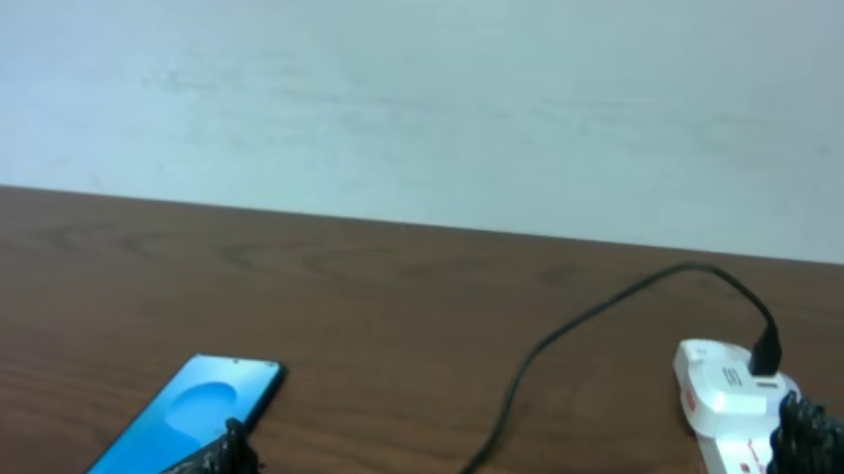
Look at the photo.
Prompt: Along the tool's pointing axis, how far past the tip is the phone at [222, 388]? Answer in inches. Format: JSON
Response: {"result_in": 8.7}

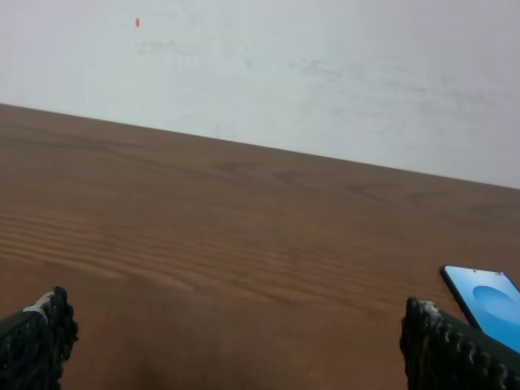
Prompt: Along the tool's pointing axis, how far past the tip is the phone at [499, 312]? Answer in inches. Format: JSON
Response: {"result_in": 7.2}

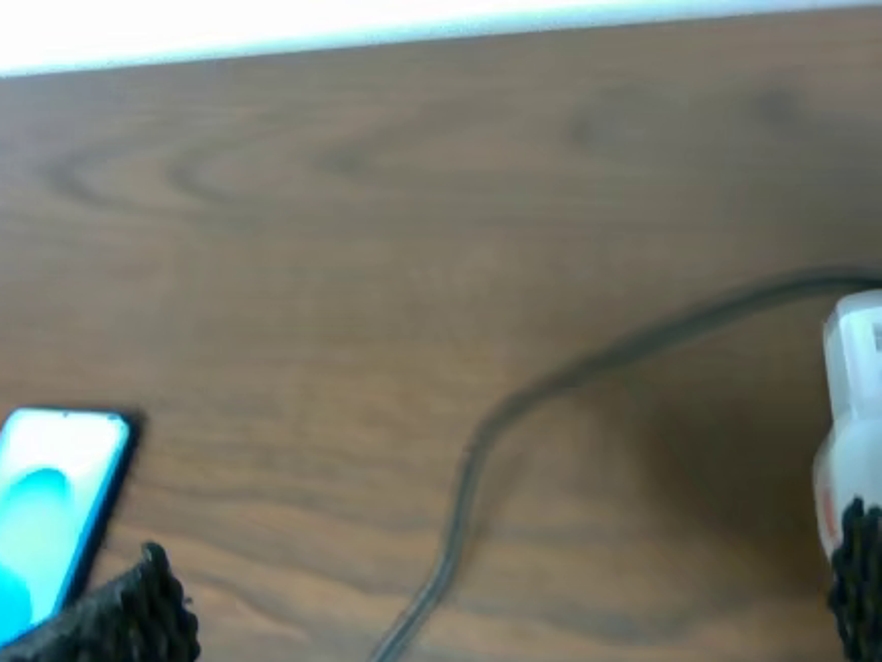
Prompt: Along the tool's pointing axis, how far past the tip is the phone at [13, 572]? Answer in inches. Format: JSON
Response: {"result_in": 5.6}

